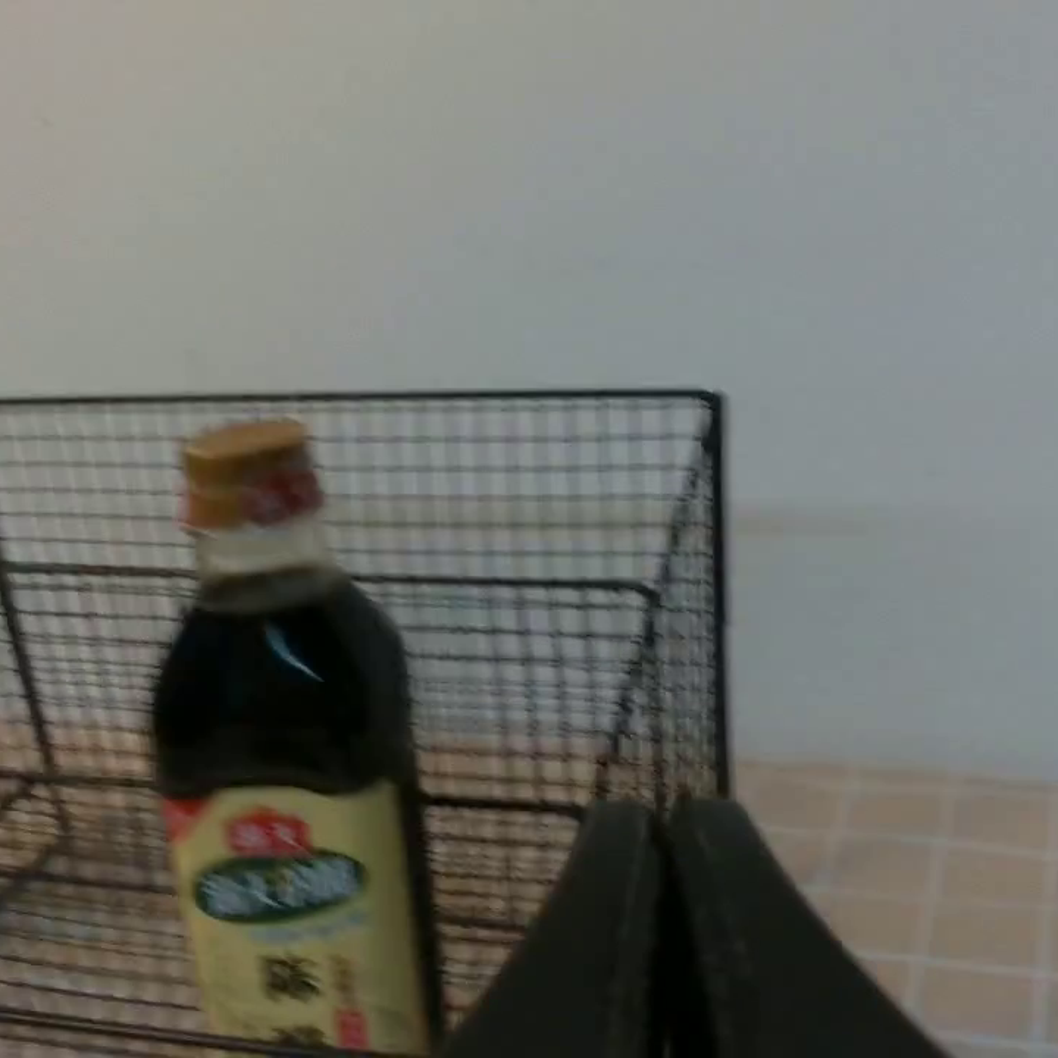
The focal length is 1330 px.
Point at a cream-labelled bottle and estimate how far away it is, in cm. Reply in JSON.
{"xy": [287, 764], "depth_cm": 35.6}
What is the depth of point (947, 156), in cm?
55.9
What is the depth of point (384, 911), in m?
0.375
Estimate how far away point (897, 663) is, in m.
0.658
